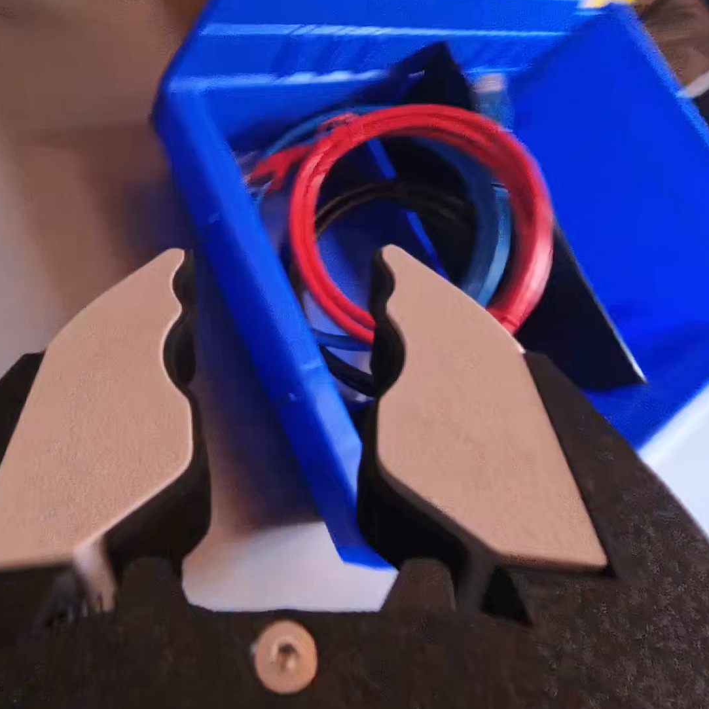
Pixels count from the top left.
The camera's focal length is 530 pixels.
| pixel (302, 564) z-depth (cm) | 22.9 |
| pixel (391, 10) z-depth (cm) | 22.2 |
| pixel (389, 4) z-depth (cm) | 21.7 |
